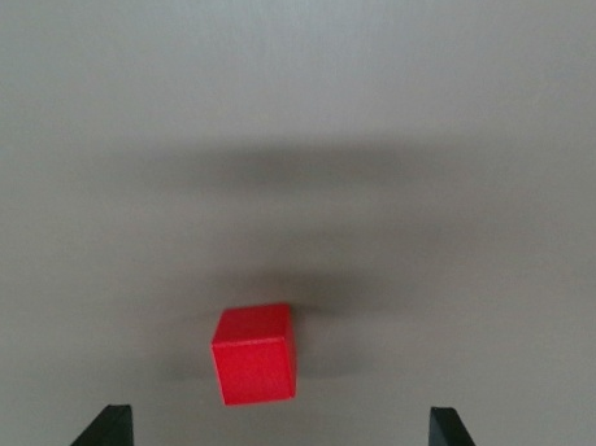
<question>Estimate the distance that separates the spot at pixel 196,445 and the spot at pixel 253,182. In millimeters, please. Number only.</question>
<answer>228</answer>
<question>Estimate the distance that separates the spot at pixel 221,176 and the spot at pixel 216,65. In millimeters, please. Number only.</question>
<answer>71</answer>
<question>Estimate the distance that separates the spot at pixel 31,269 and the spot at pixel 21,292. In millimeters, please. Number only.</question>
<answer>21</answer>
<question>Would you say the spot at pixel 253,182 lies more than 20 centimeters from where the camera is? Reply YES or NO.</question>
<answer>YES</answer>
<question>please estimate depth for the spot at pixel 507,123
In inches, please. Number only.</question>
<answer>12.7</answer>
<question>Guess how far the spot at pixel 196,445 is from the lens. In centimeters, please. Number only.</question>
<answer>41.1</answer>
